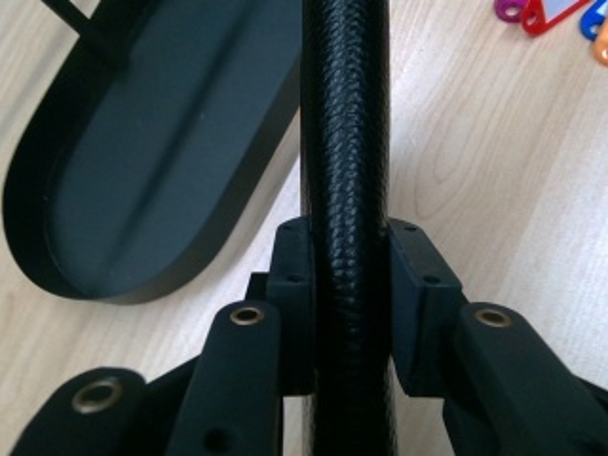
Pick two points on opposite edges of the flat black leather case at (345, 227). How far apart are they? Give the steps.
True size ≈ 1.7 cm
Opposite edges: (310, 228), (386, 227)
Apparent size = √((386 − 310)² + (228 − 227)²) = 76 px
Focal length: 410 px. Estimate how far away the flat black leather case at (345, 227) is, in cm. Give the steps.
Distance from the camera = focal length × true size / apparent size = 410 × 1.7 / 76 = 9.2 cm
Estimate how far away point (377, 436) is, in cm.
9.0
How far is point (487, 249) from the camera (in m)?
0.20
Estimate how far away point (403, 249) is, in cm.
9.0
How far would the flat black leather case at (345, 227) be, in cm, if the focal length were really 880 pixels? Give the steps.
Distance from the camera = focal length × true size / apparent size = 880 × 1.7 / 76 = 19.7 cm
